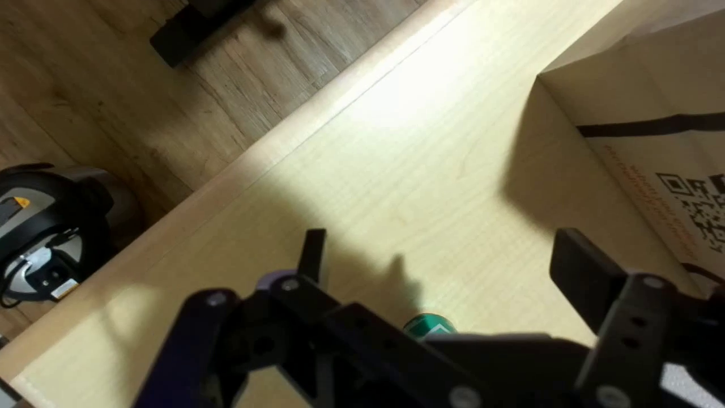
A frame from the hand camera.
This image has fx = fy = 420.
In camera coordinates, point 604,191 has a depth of 37 centimeters.
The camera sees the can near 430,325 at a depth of 36 centimeters.
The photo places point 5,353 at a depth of 34 centimeters.
